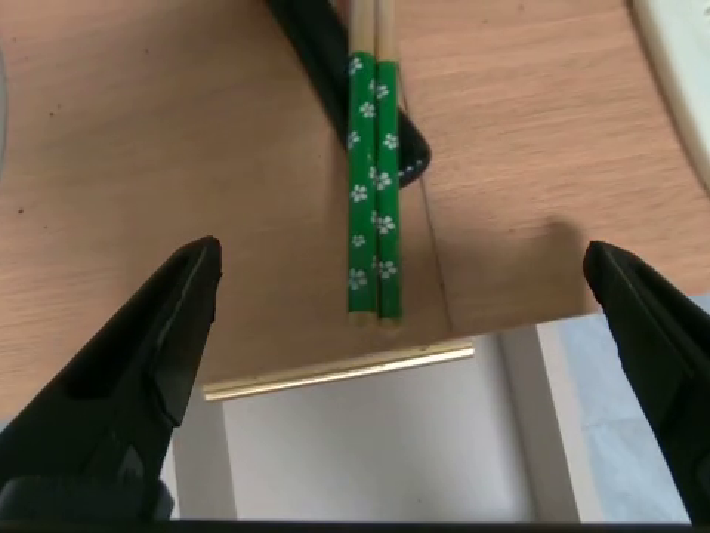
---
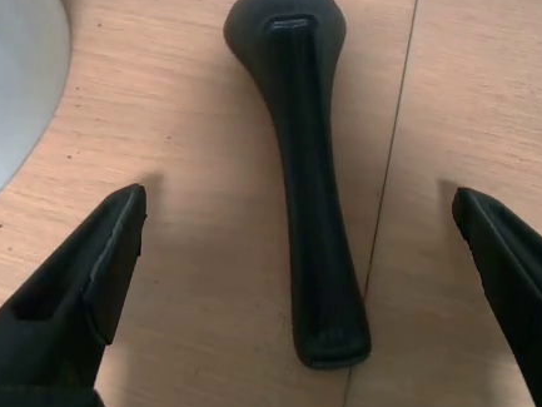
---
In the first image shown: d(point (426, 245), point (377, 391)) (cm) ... 40.1
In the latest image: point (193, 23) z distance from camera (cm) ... 16.6
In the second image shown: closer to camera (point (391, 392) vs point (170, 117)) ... point (391, 392)
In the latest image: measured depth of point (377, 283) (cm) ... 13.5
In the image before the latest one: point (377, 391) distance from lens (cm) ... 52.6
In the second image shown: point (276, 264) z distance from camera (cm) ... 13.8
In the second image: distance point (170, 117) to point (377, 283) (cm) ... 9.6
